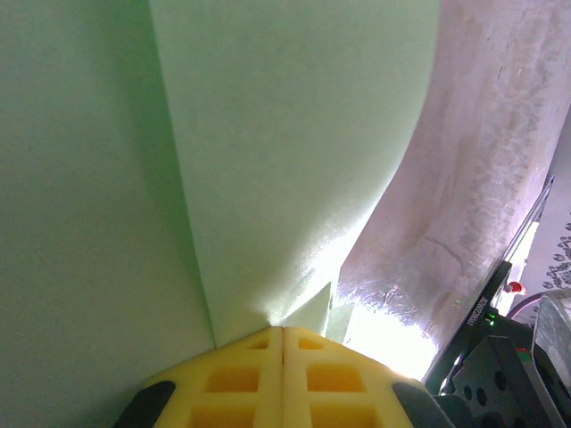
The spot at pixel (268,259) lies at roughly 0.08 m from the camera.
The z-distance from the camera to the spot at pixel (253,167) is 0.07 m.
Comparing the spot at pixel (543,149) and the spot at pixel (246,382), the smaller distance from the camera belongs to the spot at pixel (246,382).
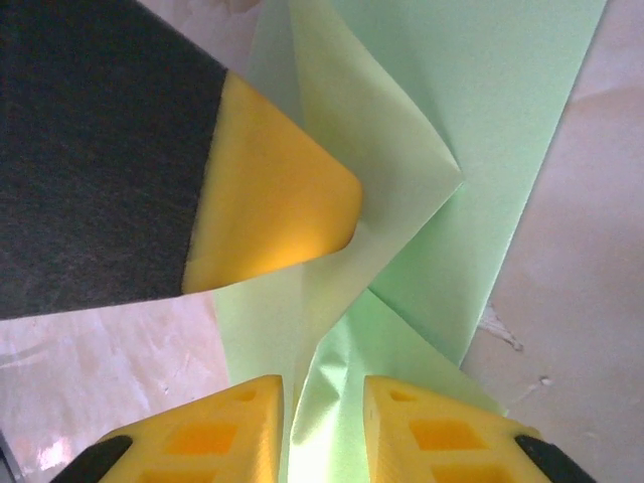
The spot at pixel (49,244) lies at roughly 0.06 m from the camera.
The z-distance from the camera to the spot at pixel (222,398) is 0.08 m.
Comparing the spot at pixel (572,344) and the spot at pixel (131,353), the smaller distance from the camera belongs to the spot at pixel (572,344).
